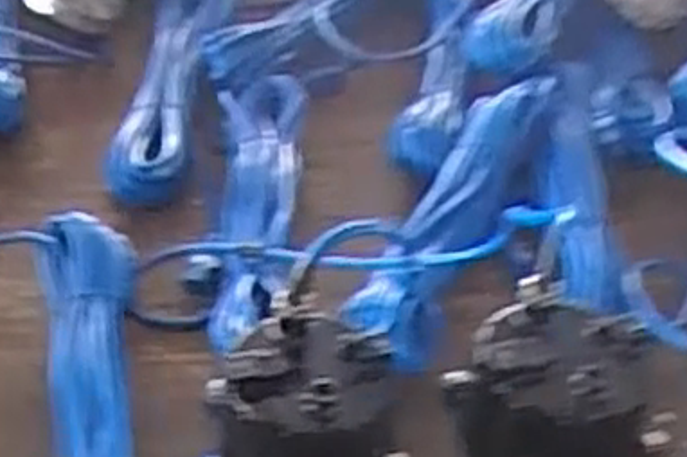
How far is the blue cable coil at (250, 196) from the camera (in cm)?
103.2
